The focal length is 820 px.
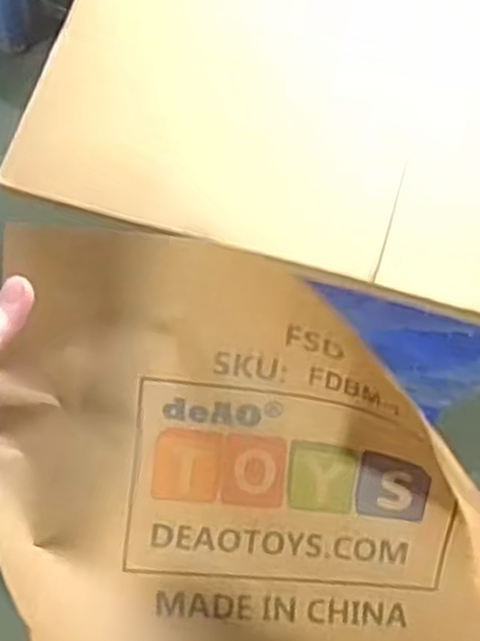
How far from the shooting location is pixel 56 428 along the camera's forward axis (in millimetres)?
378

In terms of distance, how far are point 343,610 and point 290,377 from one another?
11.7cm

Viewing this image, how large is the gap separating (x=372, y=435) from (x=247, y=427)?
6.0 centimetres

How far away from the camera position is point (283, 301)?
1.318 feet

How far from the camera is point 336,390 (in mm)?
395

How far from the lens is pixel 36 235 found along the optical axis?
377 mm

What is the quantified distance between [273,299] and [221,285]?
2.6 cm

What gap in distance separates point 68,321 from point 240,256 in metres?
0.087

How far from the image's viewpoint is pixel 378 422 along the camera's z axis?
1.331 ft

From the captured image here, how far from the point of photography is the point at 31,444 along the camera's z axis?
1.232 feet

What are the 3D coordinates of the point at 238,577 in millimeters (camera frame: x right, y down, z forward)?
(-1, 122, 387)

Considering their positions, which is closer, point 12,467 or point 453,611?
point 12,467

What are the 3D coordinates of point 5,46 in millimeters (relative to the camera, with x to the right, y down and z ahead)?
(-495, -575, 1729)

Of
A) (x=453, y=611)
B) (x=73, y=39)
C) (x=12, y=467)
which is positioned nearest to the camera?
(x=12, y=467)

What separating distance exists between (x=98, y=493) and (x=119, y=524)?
1.7cm

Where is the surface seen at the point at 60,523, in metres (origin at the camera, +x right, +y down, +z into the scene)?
(-0.082, 0.092, 0.362)

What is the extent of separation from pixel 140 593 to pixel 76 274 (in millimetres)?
151

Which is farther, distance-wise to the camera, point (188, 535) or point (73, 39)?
point (73, 39)

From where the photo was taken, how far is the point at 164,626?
36.7cm

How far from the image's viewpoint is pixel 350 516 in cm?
40.7

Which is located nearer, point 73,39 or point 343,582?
point 343,582

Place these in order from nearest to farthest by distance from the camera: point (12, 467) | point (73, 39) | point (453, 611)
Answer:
point (12, 467) → point (453, 611) → point (73, 39)

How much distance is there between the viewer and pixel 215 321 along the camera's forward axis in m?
0.394
